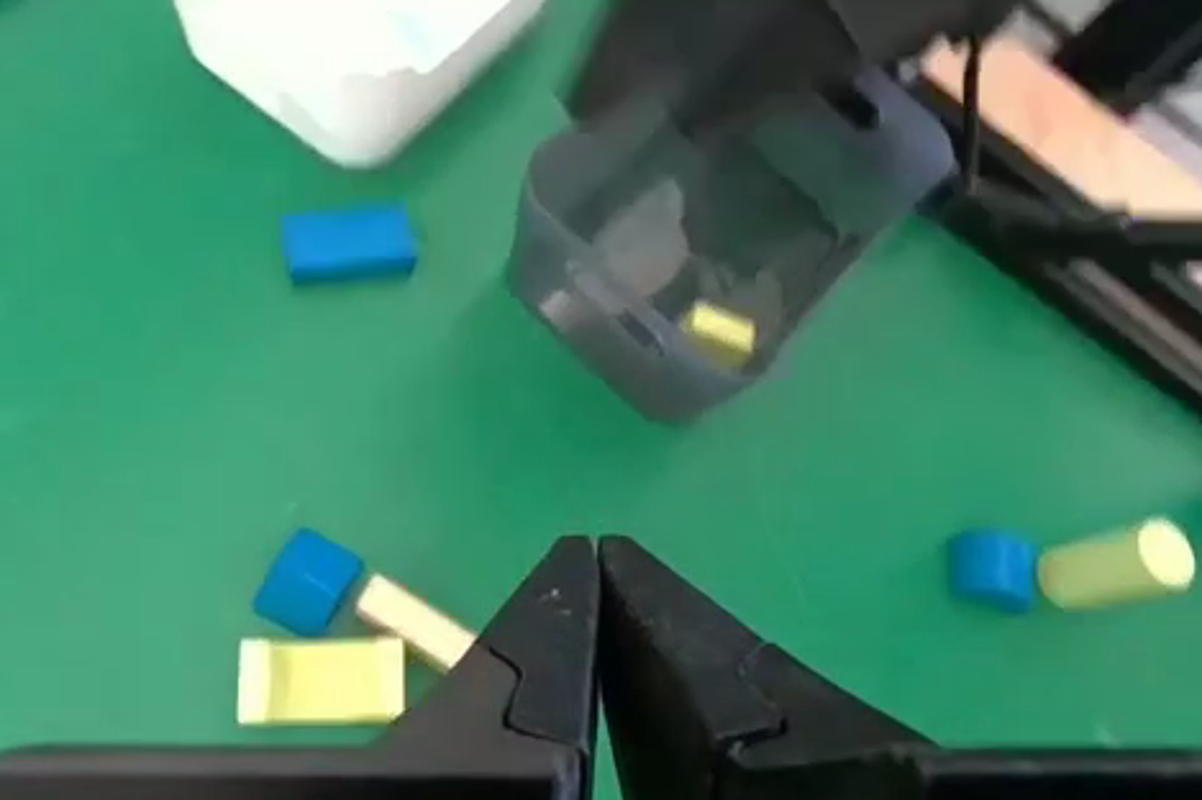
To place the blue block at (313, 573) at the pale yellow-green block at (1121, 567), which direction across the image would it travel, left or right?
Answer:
right
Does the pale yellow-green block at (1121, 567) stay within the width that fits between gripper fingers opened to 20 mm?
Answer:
no
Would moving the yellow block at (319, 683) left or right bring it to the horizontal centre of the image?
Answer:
right
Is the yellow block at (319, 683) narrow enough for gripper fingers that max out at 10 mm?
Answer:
no
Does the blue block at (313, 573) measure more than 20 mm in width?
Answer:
yes
